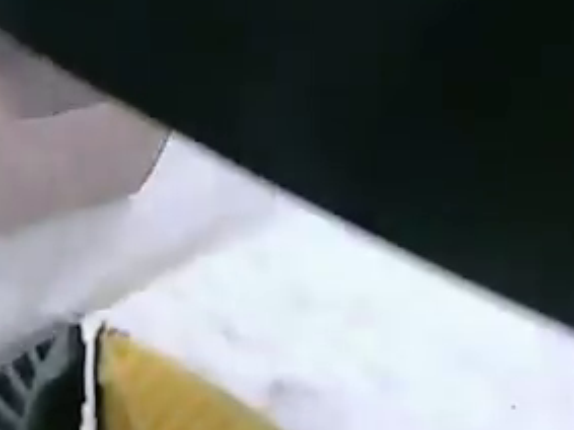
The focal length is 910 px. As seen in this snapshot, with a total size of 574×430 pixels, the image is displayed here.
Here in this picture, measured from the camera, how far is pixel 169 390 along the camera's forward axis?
11.1 centimetres

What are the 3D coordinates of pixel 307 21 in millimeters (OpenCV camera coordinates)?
(1, -12, 56)

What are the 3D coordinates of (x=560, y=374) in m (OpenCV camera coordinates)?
(0.098, 0.057, 0.358)

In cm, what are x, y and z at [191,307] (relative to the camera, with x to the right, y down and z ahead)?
(-3.1, 3.1, 30.4)

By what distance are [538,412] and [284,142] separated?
30.0cm

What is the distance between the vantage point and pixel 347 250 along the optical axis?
360 mm

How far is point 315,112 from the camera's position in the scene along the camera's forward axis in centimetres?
5.7

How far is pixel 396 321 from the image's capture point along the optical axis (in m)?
0.34

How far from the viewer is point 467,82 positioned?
0.177ft

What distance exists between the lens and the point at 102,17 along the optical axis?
6.0 cm

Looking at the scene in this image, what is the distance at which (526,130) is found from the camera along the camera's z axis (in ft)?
0.18

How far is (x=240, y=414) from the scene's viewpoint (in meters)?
0.11

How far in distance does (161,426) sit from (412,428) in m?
0.21

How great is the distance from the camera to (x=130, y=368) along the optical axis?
0.376 feet
